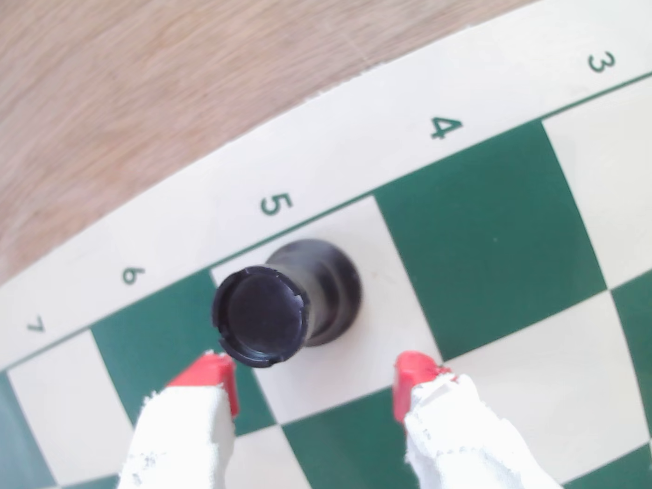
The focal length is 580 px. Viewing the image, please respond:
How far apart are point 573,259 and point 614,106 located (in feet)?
0.11

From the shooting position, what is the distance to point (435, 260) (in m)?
0.11

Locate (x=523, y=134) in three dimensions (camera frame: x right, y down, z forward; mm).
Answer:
(40, -22, 109)

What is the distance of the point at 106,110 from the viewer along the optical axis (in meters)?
0.13

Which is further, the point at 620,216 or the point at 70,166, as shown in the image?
the point at 70,166

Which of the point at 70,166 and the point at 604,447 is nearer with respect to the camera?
the point at 604,447

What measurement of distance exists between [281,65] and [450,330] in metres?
0.07

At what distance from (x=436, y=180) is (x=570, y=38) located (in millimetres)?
44

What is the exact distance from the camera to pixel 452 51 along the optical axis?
0.367 feet

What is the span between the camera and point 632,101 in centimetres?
10.3

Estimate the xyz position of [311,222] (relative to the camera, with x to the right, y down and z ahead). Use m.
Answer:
(-0.003, -0.005, 0.119)

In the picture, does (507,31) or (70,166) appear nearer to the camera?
(507,31)

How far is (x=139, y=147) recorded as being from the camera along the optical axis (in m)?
0.13

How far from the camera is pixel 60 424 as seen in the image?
0.14 m

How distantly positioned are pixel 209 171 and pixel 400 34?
51 mm

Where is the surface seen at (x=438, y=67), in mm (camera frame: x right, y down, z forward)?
(23, -37, 113)

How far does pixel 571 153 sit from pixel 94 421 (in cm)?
13.0

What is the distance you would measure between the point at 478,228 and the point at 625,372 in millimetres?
46

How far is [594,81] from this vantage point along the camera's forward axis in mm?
105

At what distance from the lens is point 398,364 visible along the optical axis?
0.10 m

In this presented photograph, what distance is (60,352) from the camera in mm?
134
